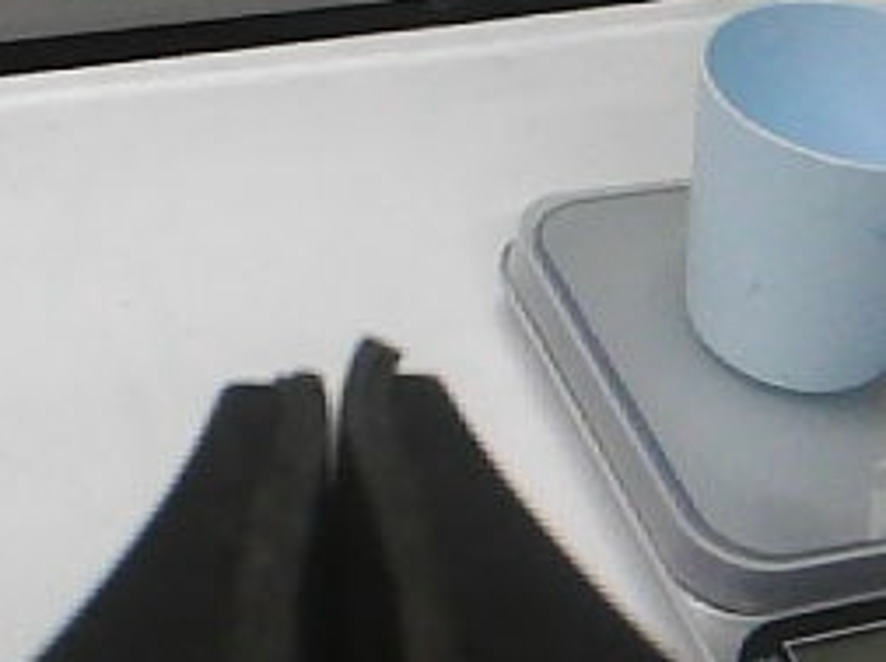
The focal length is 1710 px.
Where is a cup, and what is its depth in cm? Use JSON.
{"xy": [852, 120], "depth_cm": 45.6}
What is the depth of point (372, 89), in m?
0.626
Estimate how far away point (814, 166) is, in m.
0.400
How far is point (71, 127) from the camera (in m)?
0.596
